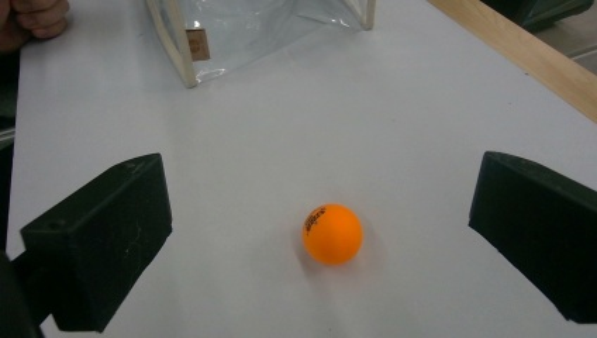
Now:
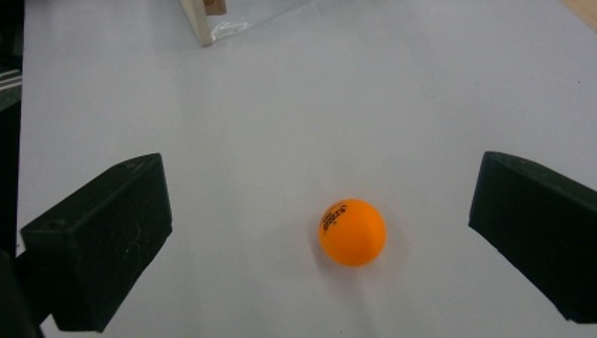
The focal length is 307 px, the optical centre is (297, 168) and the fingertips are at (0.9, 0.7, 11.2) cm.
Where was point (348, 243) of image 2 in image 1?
[329, 241]
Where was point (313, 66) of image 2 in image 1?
[288, 101]
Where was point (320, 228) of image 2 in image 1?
[303, 231]
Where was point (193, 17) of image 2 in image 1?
[180, 63]
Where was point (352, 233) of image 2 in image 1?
[332, 231]
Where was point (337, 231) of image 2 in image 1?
[318, 230]
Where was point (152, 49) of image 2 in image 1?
[141, 92]
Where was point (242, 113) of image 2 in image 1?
[227, 141]
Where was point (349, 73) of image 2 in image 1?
[321, 105]
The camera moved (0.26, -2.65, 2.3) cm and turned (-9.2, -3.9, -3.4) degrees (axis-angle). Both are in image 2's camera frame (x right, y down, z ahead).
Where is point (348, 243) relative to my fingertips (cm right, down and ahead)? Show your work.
Match in image 1: (329, 241)
Lens distortion: small
Corrected for the turn = (329, 241) rotated by (9.2, 3.9, 3.4) degrees = (346, 193)
Shift in y = 193 − 243 = -50 px
Pixels from centre = 193 − 168 = 25 px
Depth = (focal length × move down − pixels from centre × move ahead) ÷ shift = (307 × (-2.65) − 25 × 2.3) ÷ (-50) = (-813.55 − 57.5) ÷ (-50) = -871.05 ÷ (-50) = 17.4 cm
Right of the camera = (x − centre x) × depth ÷ focal length = (348 − 297) × 17.4 ÷ 307 = 2.9 cm
Down from the camera = (y − centre y) × depth ÷ focal length = (243 − 168) × 17.4 ÷ 307 = 4.3 cm
Offset = (right, down, depth) − fingertips = (2.9, 4.3, 17.4) − (0.9, 0.7, 11.2) = (2.0, 3.6, 6.2) cm
If I closed now, would that point be between the fingertips? no
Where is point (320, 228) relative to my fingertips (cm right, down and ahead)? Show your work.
Match in image 1: (303, 231)
Lens distortion: small
Corrected for the turn = (303, 231) rotated by (9.2, 3.9, 3.4) degrees = (321, 182)
Shift in y = 182 − 228 = -46 px
Pixels from centre = 182 − 168 = 14 px
Depth = (focal length × move down − pixels from centre × move ahead) ÷ shift = (307 × (-2.65) − 14 × 2.3) ÷ (-46) = (-813.55 − 32.2) ÷ (-46) = -845.75 ÷ (-46) = 18.4 cm
Right of the camera = (x − centre x) × depth ÷ focal length = (320 − 297) × 18.4 ÷ 307 = 1.4 cm
Down from the camera = (y − centre y) × depth ÷ focal length = (228 − 168) × 18.4 ÷ 307 = 3.6 cm
Offset = (right, down, depth) − fingertips = (1.4, 3.6, 18.4) − (0.9, 0.7, 11.2) = (0.5, 2.9, 7.2) cm
If I closed now, would that point be between the fingertips? no
